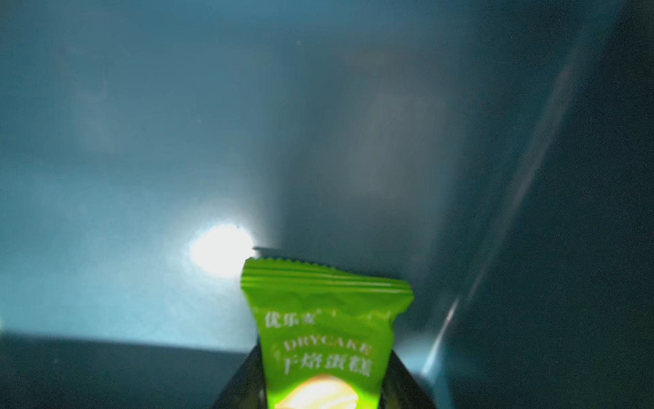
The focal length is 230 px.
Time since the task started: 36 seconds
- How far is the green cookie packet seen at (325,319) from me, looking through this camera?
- 7.5 centimetres
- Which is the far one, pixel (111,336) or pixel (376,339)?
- pixel (111,336)
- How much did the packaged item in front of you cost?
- I can't tell its price from the photo.
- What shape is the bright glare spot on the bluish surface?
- Roughly round
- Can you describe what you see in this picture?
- A green snack packet with white lettering is at the bottom of the view, with dark gripper parts beside it, in front of a shiny dark bluish surface with a bright reflection.
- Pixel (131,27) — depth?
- 5.7 centimetres
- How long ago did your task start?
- 36 seconds ago
